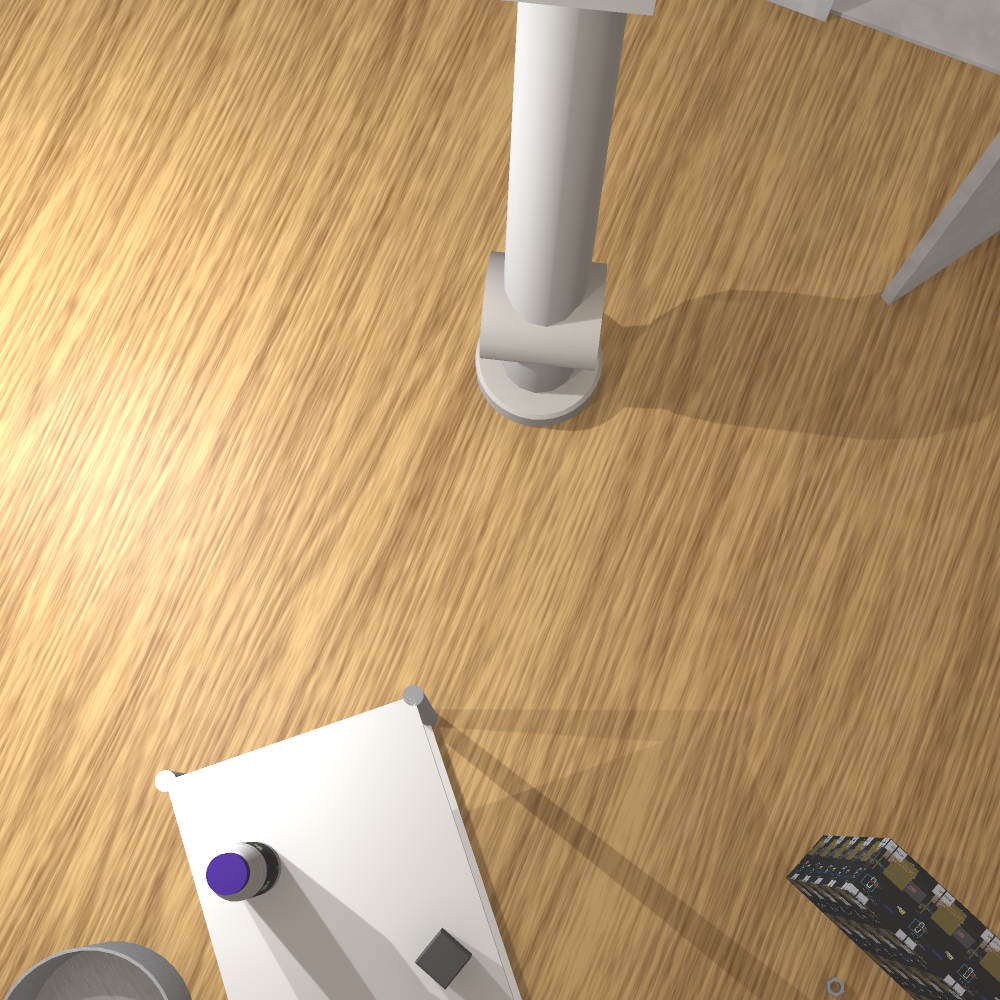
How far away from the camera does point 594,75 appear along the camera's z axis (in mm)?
1021

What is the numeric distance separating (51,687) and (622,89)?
35.53 inches

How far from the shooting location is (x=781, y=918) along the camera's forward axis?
1.392 metres

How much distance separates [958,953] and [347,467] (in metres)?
0.757

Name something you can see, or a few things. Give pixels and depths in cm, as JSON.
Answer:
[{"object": "cube", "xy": [443, 958], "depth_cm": 110.2}]

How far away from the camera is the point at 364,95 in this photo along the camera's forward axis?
62.65 inches

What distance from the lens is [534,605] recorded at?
57.56 inches

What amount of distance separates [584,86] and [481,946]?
676 mm

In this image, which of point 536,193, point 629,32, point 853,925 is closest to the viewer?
point 536,193

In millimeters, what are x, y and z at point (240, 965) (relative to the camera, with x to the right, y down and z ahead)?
(-209, 375, 1131)

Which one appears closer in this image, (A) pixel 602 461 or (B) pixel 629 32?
(A) pixel 602 461

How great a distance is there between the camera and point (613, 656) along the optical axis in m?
1.450

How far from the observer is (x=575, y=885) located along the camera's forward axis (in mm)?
1399

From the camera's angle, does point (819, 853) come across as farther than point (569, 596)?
No

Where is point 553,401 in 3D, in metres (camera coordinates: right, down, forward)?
(0.056, -0.103, 1.475)

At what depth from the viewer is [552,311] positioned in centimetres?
128.4

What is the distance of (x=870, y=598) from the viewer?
1463 millimetres

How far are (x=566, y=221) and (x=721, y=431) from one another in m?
0.413
